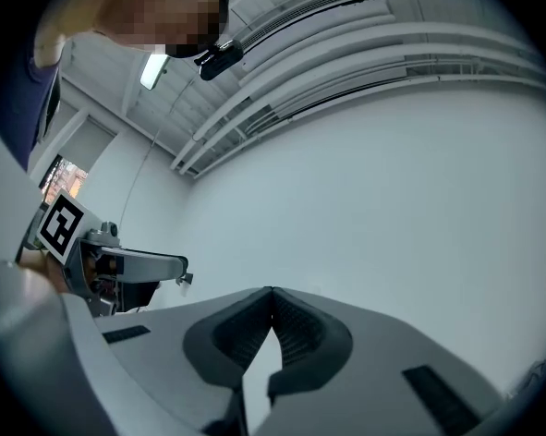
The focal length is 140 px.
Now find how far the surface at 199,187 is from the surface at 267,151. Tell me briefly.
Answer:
Roughly 1.27 m in a straight line.
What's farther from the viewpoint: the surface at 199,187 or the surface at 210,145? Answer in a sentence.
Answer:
It's the surface at 199,187.
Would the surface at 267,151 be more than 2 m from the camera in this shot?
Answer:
No
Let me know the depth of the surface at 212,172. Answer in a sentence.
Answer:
That's 1.82 m.
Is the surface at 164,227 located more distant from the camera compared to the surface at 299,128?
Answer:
Yes
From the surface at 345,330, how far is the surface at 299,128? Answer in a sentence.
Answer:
My estimate is 1.34 m.
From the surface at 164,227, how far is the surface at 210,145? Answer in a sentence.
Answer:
It's about 1.41 m.
